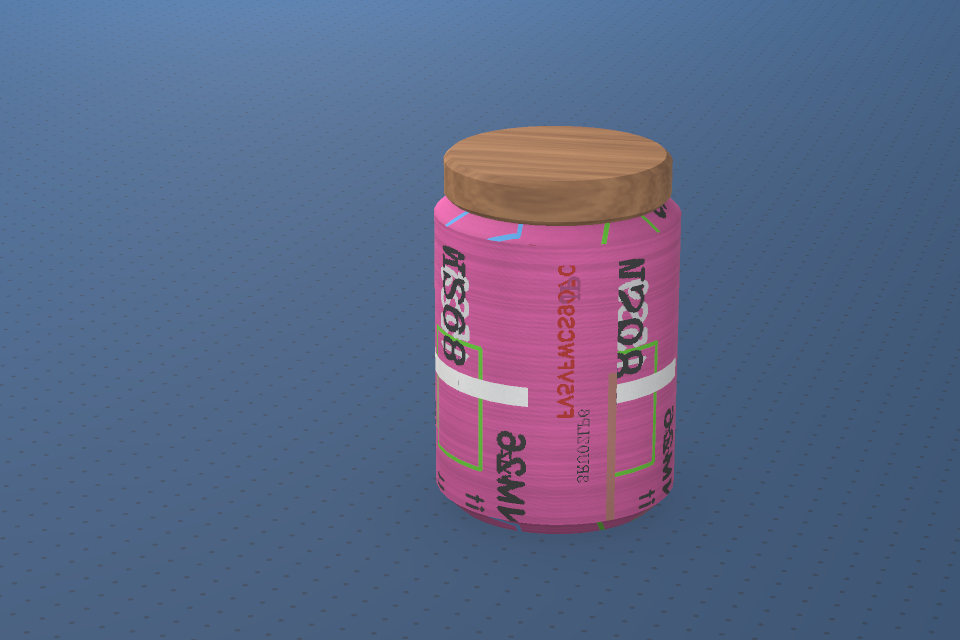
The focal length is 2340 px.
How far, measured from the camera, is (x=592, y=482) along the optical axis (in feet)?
2.525

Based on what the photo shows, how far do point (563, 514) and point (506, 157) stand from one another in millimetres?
119

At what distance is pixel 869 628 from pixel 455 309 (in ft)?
0.555

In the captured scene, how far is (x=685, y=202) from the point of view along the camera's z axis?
116.3cm

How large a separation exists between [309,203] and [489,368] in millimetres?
416

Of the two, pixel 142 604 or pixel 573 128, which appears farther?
pixel 573 128

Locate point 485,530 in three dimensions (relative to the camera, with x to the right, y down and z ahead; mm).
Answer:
(2, 71, 783)

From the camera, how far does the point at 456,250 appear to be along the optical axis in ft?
2.494

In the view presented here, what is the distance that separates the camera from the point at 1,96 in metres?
1.380

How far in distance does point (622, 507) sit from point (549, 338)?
6.7cm

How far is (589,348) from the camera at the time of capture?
2.474 ft

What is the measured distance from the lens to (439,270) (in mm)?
775

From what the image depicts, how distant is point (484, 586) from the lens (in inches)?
29.21

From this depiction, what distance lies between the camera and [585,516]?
773 millimetres

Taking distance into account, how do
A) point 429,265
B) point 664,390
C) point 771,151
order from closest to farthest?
point 664,390, point 429,265, point 771,151

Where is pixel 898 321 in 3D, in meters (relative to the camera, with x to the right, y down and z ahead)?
(0.177, 0.001, 0.989)

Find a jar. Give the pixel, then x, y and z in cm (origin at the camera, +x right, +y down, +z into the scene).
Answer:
[556, 327], at (2.5, 0.2, 75.1)

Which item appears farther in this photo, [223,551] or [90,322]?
[90,322]
